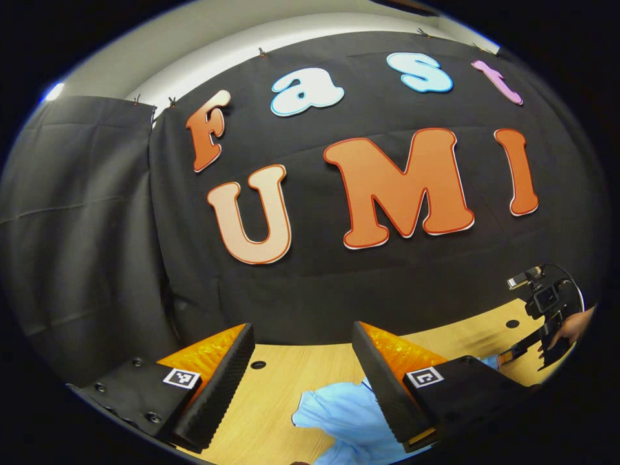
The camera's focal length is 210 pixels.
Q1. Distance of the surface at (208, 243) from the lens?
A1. 68.6 cm

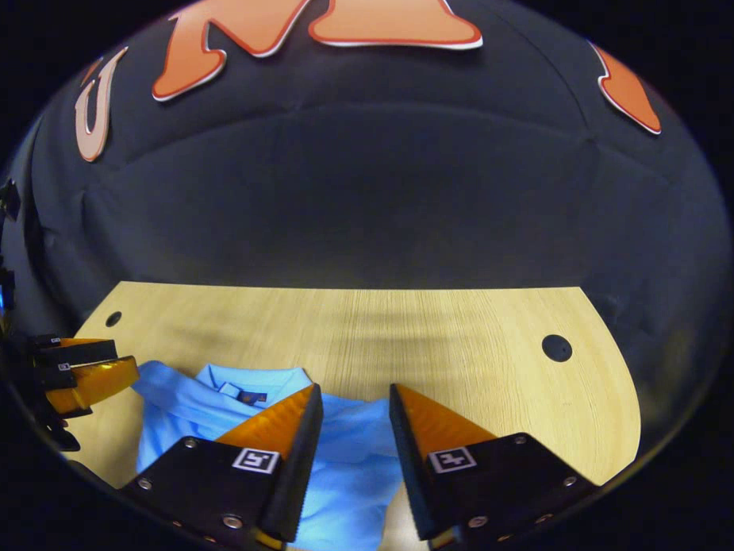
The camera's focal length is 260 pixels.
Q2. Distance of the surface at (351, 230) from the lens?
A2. 29.5 cm

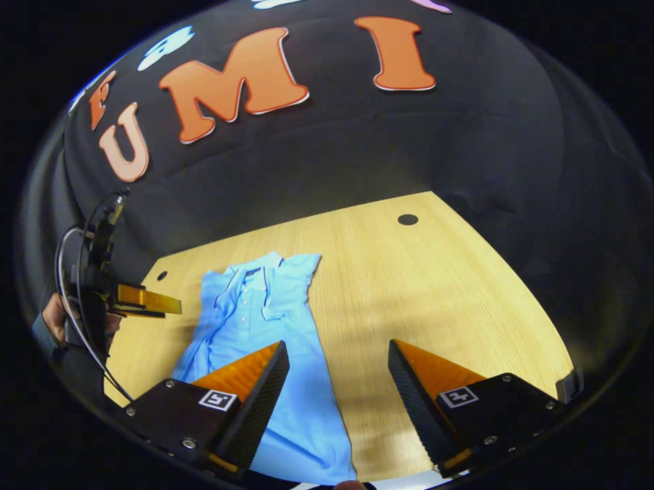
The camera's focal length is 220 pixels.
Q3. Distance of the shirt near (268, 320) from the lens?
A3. 35.6 cm

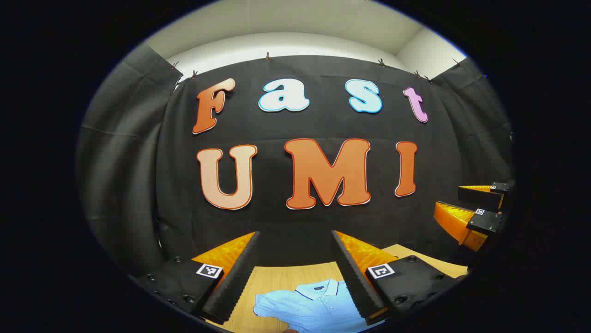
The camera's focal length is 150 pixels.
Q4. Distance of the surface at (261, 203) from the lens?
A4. 59.5 cm

